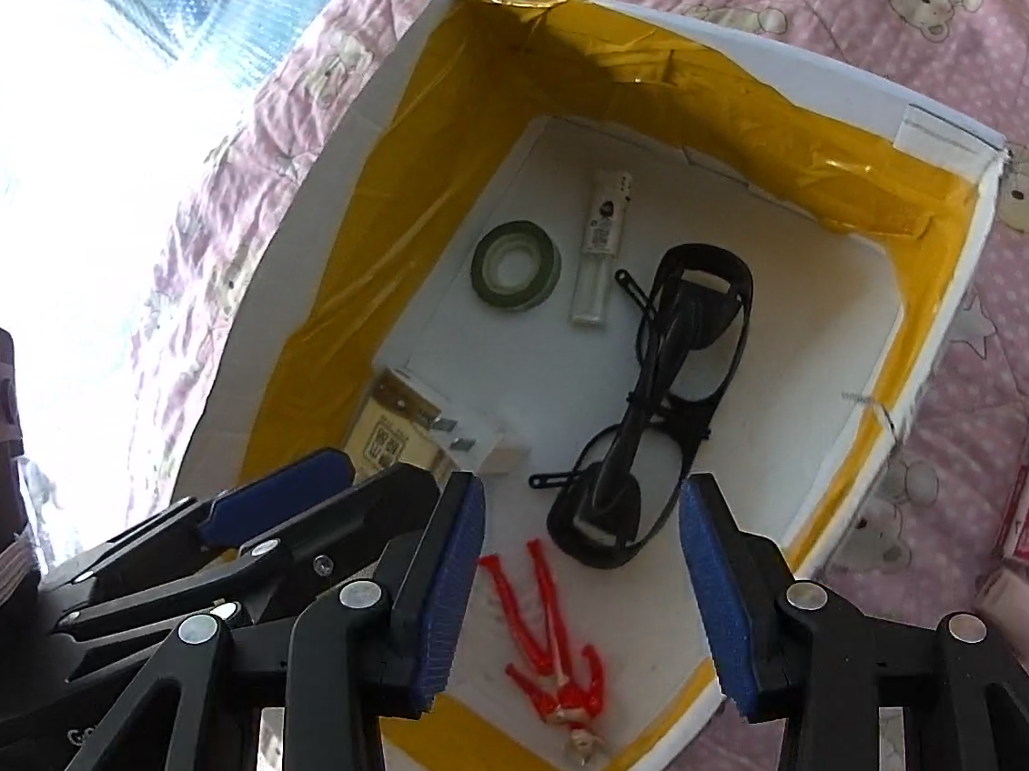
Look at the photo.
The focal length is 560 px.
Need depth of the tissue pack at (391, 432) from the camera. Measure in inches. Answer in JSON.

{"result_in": 10.9}

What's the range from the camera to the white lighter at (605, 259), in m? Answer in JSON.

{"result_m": 0.278}

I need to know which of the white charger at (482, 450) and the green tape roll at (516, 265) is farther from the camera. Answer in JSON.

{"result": "green tape roll"}

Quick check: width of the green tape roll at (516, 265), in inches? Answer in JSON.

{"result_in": 2.0}

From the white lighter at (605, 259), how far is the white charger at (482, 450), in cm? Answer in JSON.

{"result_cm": 11.1}

